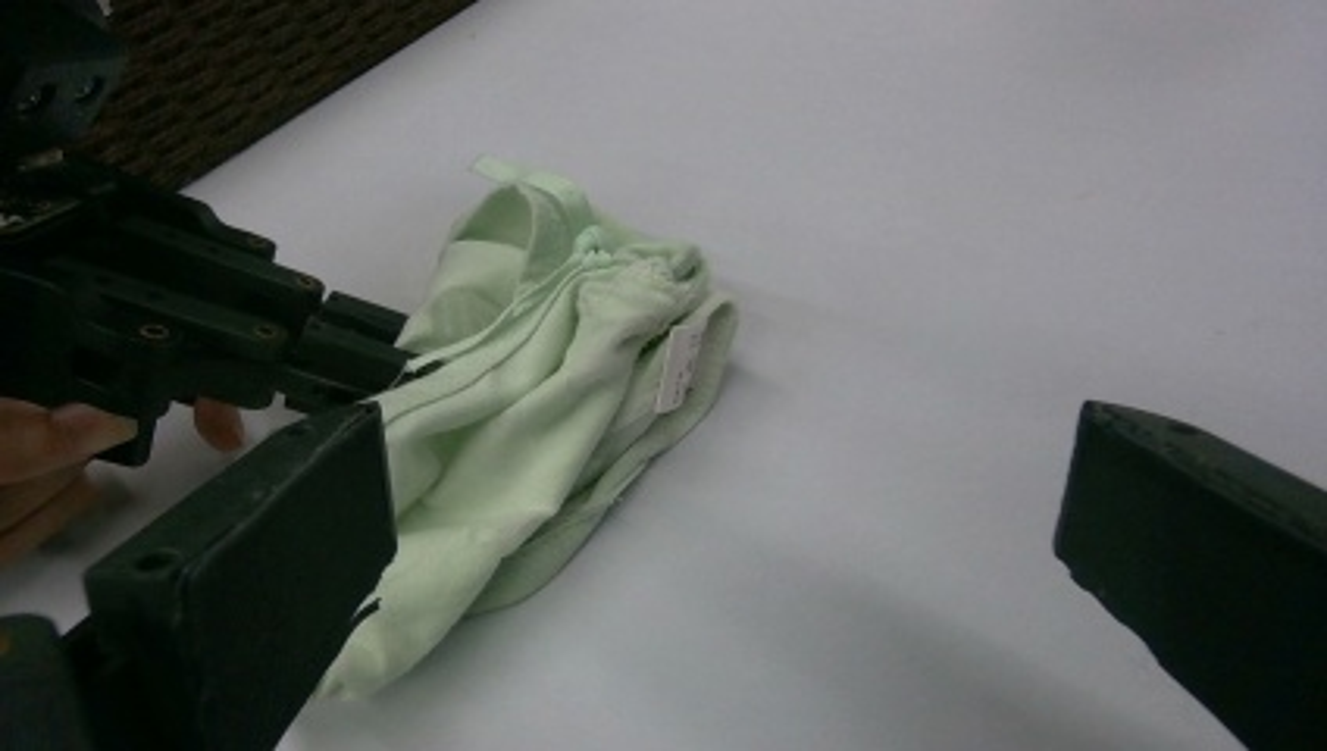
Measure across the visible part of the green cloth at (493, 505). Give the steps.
Actual span: about 10.9 cm
Opposite edges: (424, 655), (621, 230)
Span in the image = sqrt((621 - 424)^2 + (655 - 230)^2) = 468 px
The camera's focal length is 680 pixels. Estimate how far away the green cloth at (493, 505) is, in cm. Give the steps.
Distance from the camera = focal length * actual span / span in the image = 680 * 10.9 / 468 = 15.8 cm
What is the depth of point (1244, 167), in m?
0.185
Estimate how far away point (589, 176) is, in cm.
26.4
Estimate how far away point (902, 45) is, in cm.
27.4
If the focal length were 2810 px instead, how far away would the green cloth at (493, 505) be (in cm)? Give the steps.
Distance from the camera = focal length * actual span / span in the image = 2810 * 10.9 / 468 = 65.4 cm
